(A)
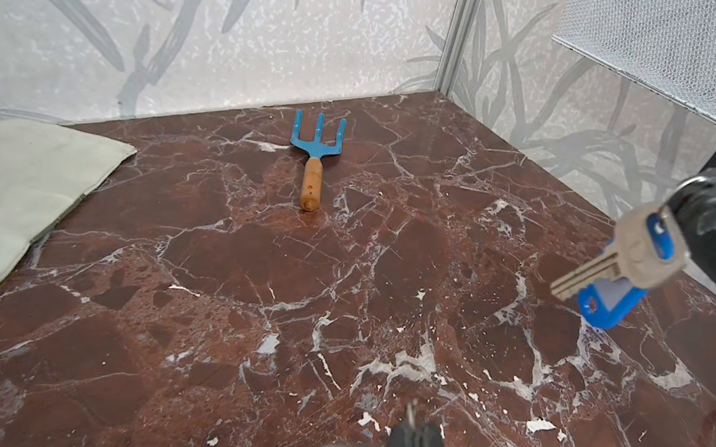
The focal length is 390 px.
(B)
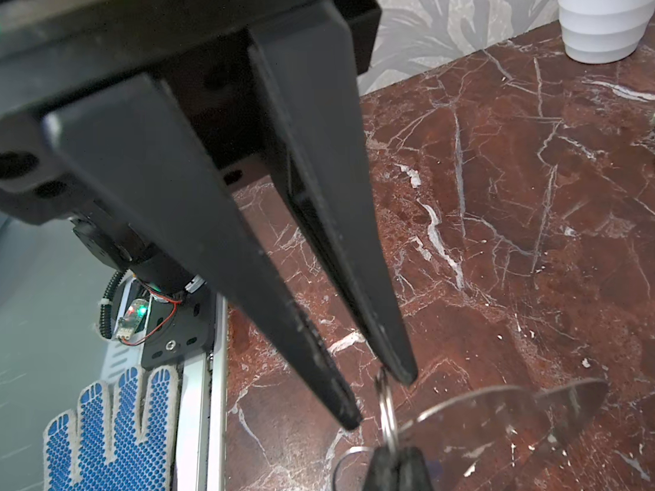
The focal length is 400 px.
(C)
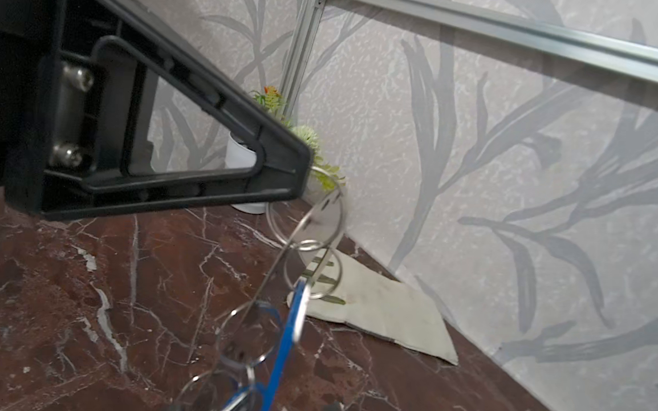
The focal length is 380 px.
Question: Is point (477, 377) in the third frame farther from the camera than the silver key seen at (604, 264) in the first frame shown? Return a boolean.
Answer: true

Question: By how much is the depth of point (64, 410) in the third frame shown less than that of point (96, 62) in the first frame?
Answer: 10.0 inches

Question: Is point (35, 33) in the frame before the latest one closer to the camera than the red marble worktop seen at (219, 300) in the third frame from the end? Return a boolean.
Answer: true

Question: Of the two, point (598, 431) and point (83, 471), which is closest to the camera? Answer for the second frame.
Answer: point (598, 431)

